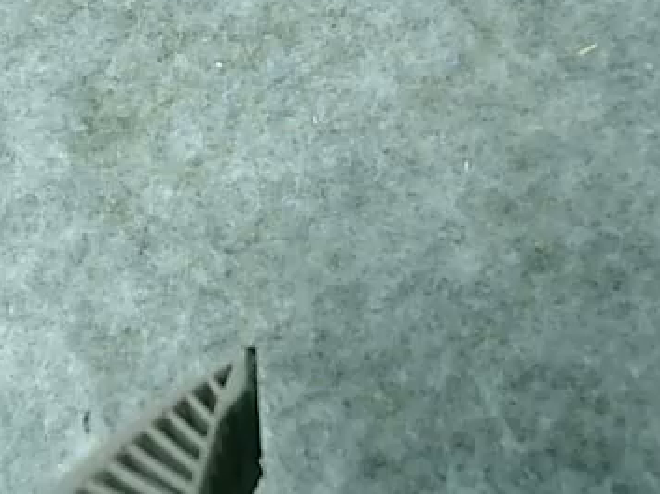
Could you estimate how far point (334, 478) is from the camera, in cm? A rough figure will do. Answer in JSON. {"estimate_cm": 15}
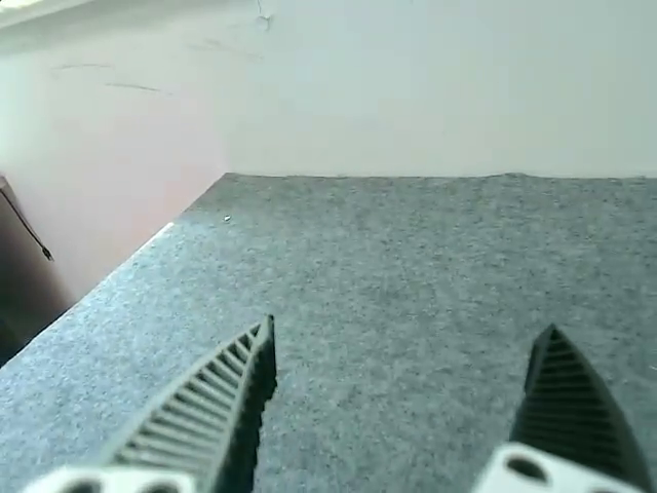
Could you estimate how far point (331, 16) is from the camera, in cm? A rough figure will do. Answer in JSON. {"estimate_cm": 46}
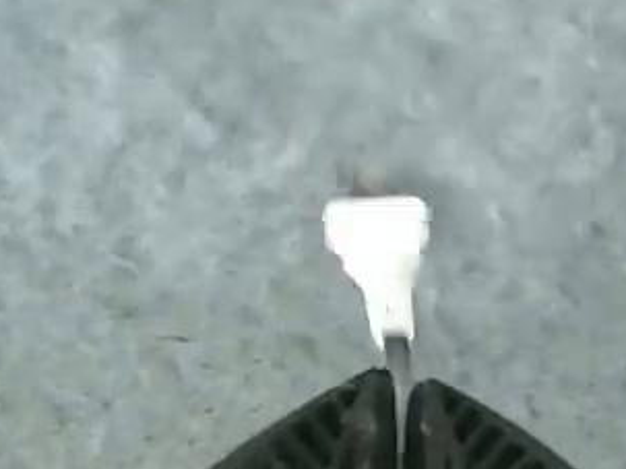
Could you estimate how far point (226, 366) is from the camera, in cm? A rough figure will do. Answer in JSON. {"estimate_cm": 25}
